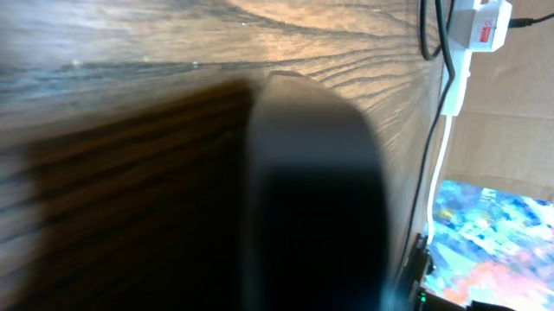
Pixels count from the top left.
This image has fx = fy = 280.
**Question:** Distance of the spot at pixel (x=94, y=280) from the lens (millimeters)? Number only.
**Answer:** 56

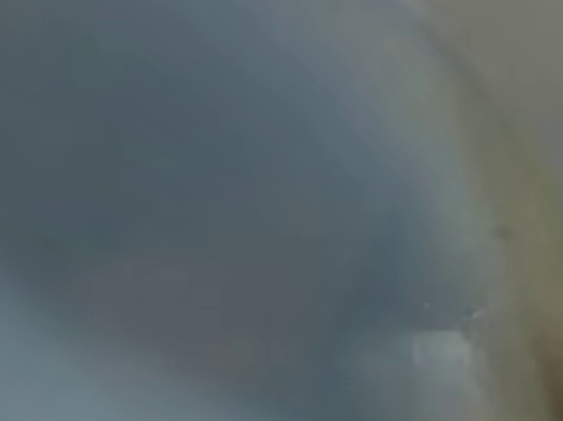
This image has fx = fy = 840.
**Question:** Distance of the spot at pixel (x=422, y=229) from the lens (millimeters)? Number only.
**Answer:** 74

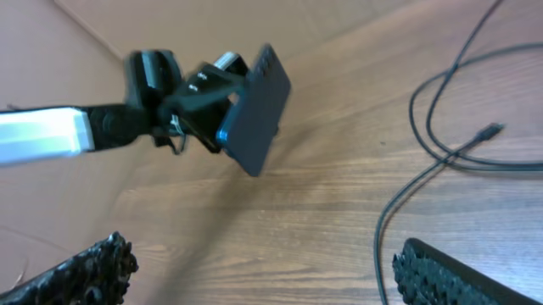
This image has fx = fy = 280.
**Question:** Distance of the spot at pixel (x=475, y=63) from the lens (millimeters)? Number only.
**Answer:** 382

